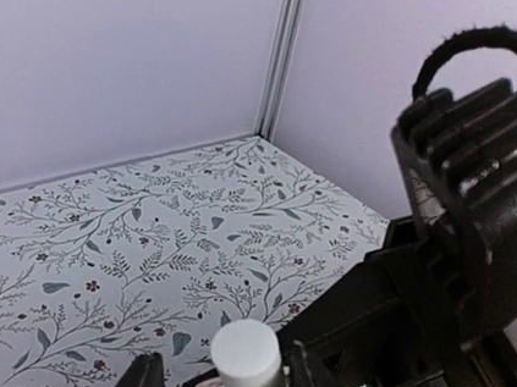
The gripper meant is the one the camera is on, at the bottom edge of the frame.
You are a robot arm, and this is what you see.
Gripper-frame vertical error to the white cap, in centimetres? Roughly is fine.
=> 1 centimetre up
